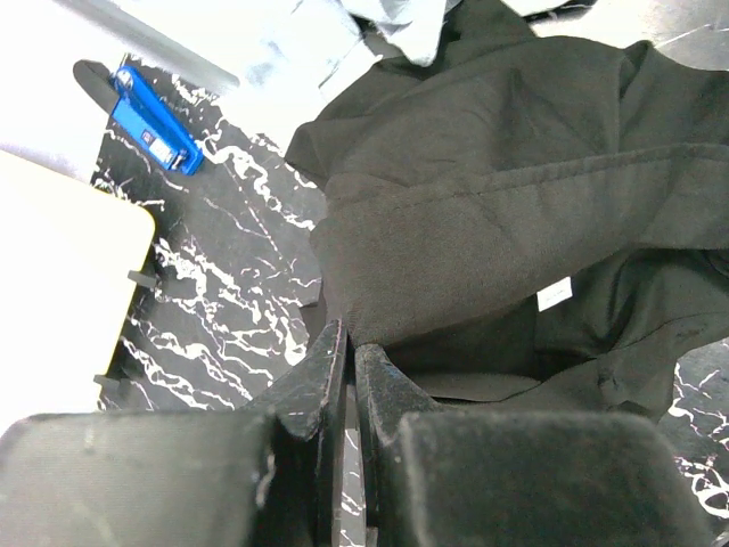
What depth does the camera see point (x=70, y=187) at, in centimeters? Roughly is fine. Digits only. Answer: 46
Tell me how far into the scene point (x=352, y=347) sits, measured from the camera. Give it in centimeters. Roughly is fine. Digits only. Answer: 13
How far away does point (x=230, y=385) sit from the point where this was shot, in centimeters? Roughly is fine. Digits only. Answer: 50
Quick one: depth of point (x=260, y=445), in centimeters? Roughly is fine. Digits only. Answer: 4
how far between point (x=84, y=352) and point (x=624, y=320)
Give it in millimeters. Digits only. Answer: 553
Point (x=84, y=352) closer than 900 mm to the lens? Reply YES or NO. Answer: YES
